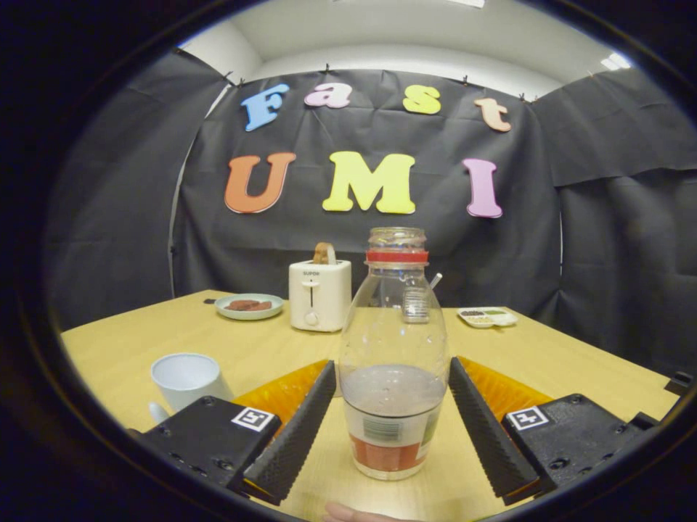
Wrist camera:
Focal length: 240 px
Question: What's the depth of point x=200, y=235 in this frame?
Answer: Approximately 89.3cm.

Question: How far is point x=282, y=325 from where the picture was taken?
Answer: Maybe 49.1cm.

Question: Find the distance between point x=560, y=259 and the camera.
Answer: Point x=560, y=259 sits about 75.1cm away.

